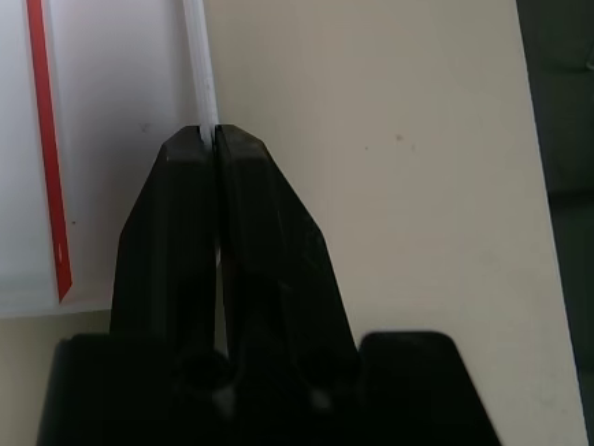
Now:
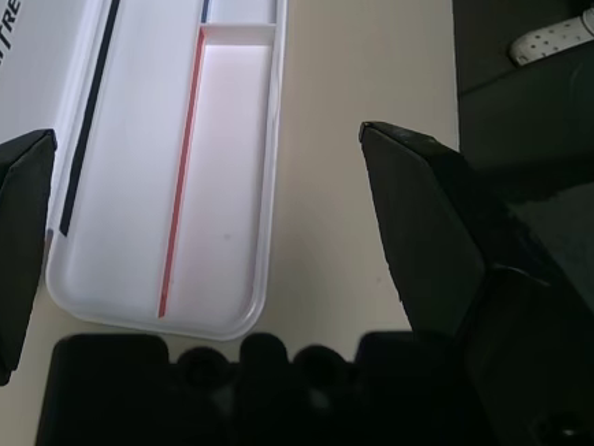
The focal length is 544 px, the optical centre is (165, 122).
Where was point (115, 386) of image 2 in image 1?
on the gripper
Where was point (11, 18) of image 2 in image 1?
out of view
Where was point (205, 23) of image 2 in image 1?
out of view
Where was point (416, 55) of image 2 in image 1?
out of view
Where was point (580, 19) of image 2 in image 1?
out of view
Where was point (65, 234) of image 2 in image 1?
out of view
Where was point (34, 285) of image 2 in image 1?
on the gripper
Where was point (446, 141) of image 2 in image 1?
out of view
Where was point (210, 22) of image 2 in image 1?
out of view
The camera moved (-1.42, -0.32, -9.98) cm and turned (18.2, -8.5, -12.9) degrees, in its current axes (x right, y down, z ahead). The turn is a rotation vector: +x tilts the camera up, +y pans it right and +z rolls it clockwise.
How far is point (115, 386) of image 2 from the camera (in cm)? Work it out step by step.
In image 1: it moves with the camera, so can't triangulate
Depth ~ 6.4 cm
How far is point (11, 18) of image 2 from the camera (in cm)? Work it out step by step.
In image 1: out of view, so can't triangulate
Depth ~ 22.2 cm
